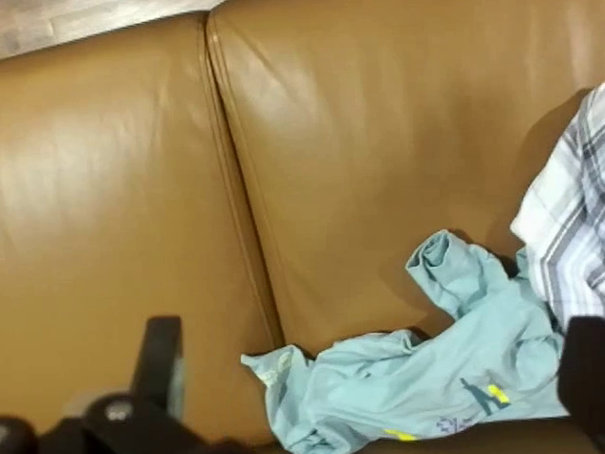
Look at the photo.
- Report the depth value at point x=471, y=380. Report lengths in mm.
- 685 mm
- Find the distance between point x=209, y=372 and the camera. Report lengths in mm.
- 798 mm
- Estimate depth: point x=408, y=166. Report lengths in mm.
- 690 mm
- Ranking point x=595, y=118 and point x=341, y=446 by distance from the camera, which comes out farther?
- Point x=341, y=446
